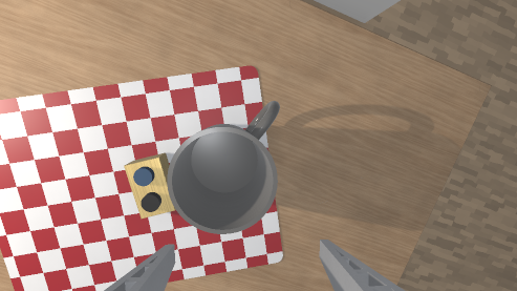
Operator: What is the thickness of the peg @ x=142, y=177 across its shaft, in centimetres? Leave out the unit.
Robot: 2
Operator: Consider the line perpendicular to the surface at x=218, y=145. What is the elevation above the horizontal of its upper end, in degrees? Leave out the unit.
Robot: 90
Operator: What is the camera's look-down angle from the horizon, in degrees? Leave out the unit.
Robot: 81
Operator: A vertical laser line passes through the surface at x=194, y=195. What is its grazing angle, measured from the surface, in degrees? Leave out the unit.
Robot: 1
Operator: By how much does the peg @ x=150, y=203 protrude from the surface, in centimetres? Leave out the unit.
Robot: 1
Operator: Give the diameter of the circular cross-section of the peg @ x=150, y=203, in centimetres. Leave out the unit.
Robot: 2
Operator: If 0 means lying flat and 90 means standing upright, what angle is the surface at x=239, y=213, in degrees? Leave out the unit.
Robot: 89
